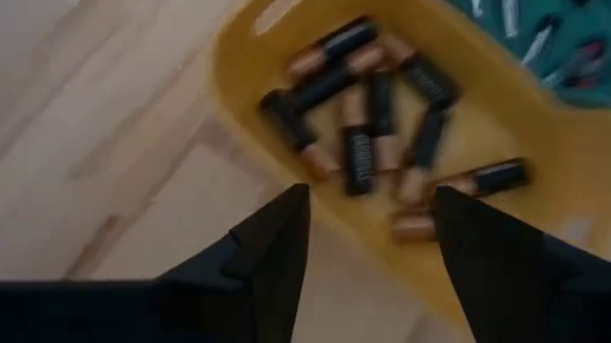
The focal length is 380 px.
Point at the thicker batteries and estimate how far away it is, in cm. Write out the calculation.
Pixel: (356, 156)
Edges: (351, 88), (361, 195)
Size in pixels = sqrt((361 - 351)**2 + (195 - 88)**2) = 107 px
Actual size ~ 5.4 cm
Distance from the camera = focal length * actual size / size in pixels = 380 * 5.4 / 107 = 19.2 cm
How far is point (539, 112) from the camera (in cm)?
18.3
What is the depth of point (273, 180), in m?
0.19
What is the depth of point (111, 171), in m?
0.18
